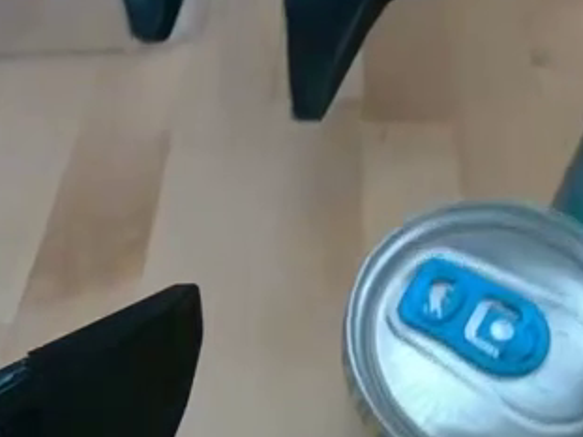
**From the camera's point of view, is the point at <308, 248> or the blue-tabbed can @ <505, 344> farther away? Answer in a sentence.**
Of the blue-tabbed can @ <505, 344> and the point at <308, 248>, the one farther from the camera is the point at <308, 248>.

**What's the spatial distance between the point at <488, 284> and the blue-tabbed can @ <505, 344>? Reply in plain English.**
Straight-line distance, the point at <488, 284> to the blue-tabbed can @ <505, 344>: 1.1 centimeters.

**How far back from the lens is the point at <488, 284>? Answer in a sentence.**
The z-distance from the camera to the point at <488, 284> is 10.4 centimeters.

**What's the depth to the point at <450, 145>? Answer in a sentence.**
The point at <450, 145> has a depth from the camera of 29.2 centimeters.

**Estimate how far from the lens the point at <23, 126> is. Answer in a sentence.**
The distance from the camera to the point at <23, 126> is 31.6 centimeters.

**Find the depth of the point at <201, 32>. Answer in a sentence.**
In camera coordinates, the point at <201, 32> has a depth of 34.8 centimeters.

